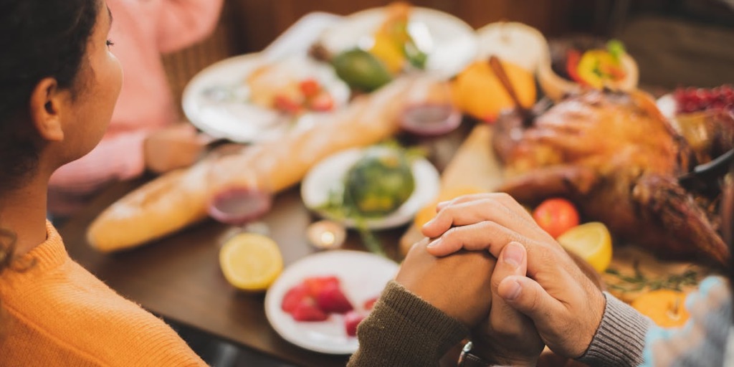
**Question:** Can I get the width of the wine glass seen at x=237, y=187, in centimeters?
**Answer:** About 7.7 centimeters

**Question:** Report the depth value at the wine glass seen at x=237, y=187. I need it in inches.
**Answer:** About 48.3 inches

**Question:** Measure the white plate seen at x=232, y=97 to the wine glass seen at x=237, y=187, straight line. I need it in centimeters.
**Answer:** About 24.1 centimeters

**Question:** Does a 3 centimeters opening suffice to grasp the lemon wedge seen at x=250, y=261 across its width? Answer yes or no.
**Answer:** No

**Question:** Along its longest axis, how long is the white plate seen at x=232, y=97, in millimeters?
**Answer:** About 240 millimeters

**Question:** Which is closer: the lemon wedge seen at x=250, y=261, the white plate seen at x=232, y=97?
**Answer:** The lemon wedge

